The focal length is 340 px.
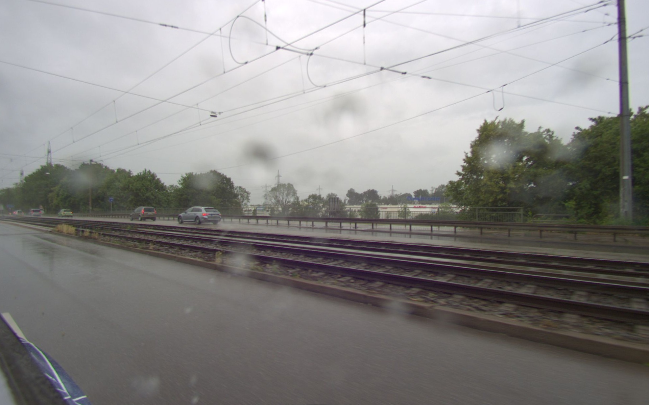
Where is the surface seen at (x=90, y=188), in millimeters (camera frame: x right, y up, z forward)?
(-53982, 2994, 79340)

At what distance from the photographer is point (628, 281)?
6062 mm

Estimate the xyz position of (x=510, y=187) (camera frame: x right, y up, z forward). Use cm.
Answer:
(1222, 86, 2155)

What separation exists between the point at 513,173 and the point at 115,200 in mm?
69887

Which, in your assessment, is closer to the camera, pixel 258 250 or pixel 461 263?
pixel 461 263

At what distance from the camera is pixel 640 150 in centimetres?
1808

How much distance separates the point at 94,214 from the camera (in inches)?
2926

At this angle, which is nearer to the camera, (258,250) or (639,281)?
(639,281)

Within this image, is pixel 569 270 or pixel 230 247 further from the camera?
pixel 230 247

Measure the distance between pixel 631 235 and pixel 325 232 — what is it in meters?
15.8

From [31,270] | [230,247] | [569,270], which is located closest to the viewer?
[569,270]

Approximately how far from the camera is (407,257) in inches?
349

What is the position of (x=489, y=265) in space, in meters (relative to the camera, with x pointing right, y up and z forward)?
(3.81, -1.39, 7.52)

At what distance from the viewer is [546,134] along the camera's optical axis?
2279cm

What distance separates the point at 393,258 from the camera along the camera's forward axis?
362 inches

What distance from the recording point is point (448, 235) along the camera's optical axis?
18941 mm

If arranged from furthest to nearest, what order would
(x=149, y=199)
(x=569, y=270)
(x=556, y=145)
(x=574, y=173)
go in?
1. (x=149, y=199)
2. (x=556, y=145)
3. (x=574, y=173)
4. (x=569, y=270)

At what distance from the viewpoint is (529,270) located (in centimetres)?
691

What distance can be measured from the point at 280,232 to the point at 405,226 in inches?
315

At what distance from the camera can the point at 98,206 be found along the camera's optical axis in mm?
76612

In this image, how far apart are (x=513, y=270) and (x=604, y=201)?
1644 cm

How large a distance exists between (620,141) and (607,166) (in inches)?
83.5

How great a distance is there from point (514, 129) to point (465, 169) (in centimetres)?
429
